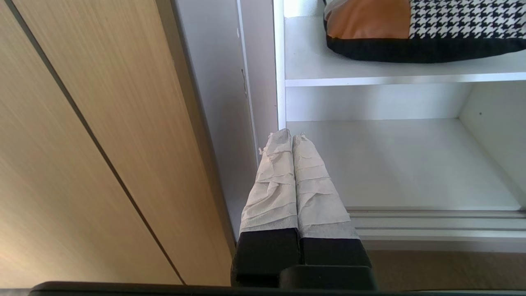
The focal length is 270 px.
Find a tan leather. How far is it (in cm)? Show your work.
Location: (364, 19)
Opposite edges: (327, 19), (410, 19)
Apparent span = 410 - 327 = 83 px
Real span ≈ 16.6 cm
Distance = focal length × real span / apparent span = 270 × 16.6 / 83 = 54.0 cm
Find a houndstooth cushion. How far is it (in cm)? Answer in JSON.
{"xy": [444, 19], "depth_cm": 52.0}
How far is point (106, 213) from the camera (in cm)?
55.7
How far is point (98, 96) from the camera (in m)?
0.368
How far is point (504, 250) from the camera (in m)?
0.781
